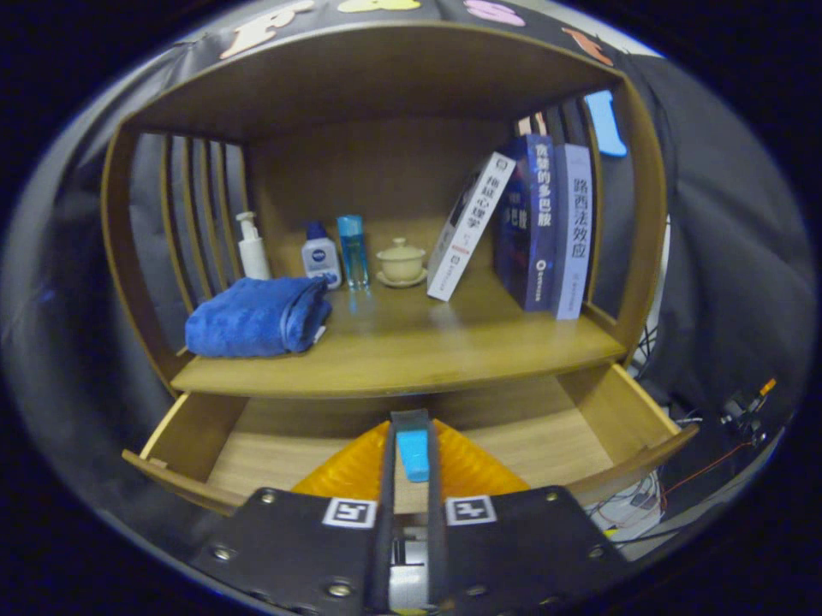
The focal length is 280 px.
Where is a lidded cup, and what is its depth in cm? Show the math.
Location: (401, 261)
Opposite edges: (378, 262), (423, 262)
Size in the image = 423 - 378 = 45 px
Physical size ≈ 7.1 cm
Depth = focal length · physical size / size in the image = 280 · 7.1 / 45 = 44.2 cm
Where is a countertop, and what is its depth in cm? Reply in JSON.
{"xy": [416, 351], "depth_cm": 28.2}
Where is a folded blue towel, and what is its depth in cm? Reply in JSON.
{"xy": [258, 316], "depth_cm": 26.6}
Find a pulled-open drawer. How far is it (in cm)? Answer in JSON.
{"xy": [622, 411], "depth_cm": 22.0}
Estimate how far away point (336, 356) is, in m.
0.281
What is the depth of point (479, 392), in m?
0.361
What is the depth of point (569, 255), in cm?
28.0
